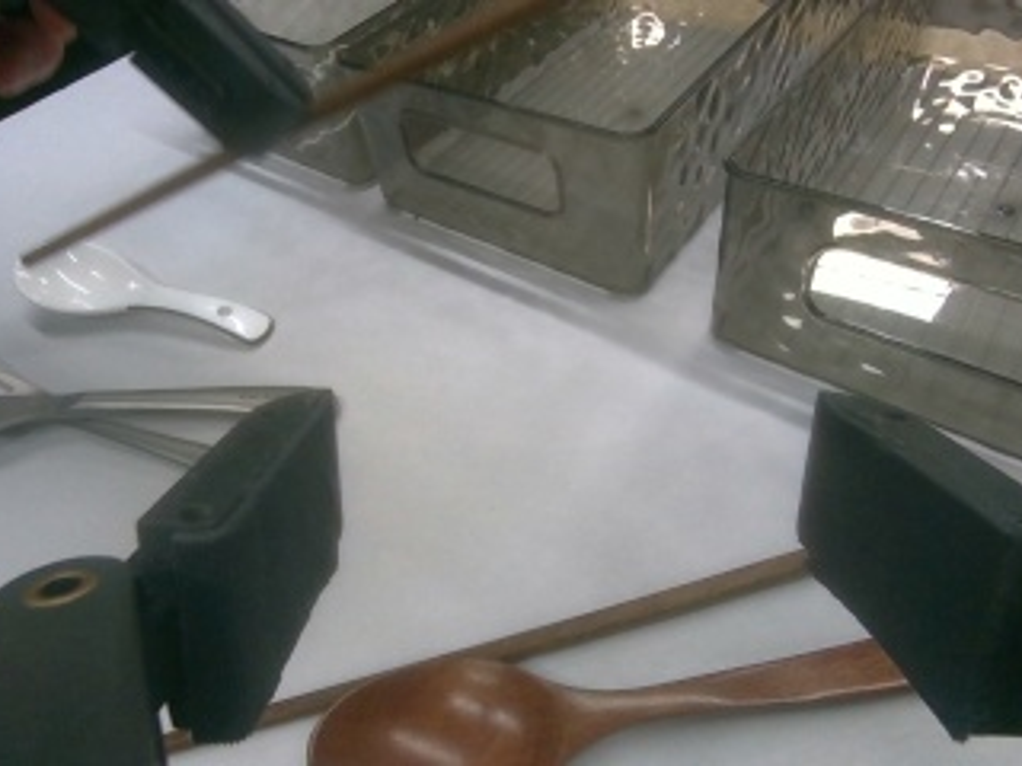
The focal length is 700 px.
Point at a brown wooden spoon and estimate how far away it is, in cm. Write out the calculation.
Location: (534, 710)
Endpoints: (322, 720), (880, 694)
Span in pixels = √((880 - 322)² + (720 - 694)²) = 559 px
Real span ≈ 14.6 cm
Depth = focal length × real span / span in pixels = 700 × 14.6 / 559 = 18.3 cm
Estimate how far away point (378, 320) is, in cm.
30.3
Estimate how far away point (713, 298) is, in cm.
25.8
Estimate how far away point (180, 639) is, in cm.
6.7
